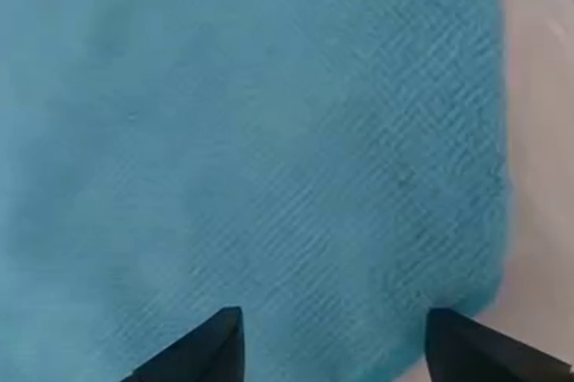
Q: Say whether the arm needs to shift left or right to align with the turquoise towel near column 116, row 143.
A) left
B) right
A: A
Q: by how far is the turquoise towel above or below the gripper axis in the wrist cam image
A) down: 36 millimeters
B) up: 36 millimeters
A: B
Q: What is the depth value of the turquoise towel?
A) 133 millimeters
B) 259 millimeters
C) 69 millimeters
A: A
